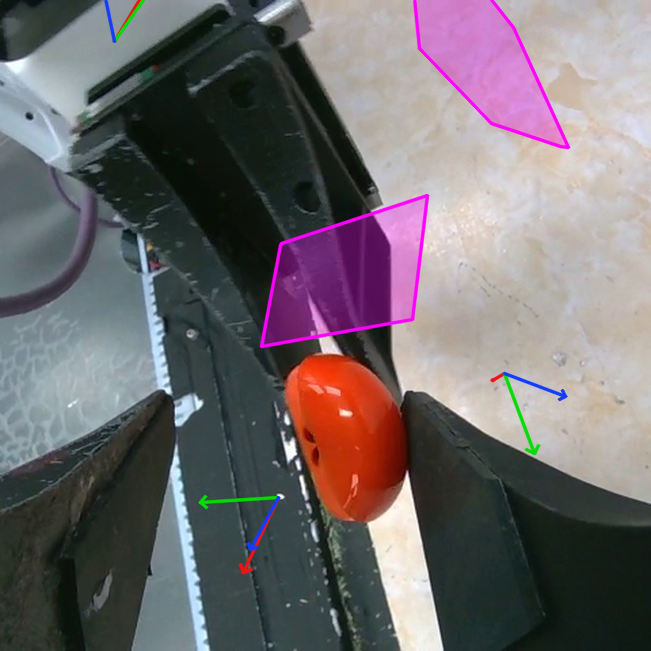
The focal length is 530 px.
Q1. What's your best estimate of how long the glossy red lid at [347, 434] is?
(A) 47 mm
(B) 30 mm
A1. (A)

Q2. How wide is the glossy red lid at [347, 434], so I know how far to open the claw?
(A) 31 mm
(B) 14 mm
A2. (A)

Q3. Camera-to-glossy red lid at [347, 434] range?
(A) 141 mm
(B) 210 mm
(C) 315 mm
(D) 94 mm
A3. (A)

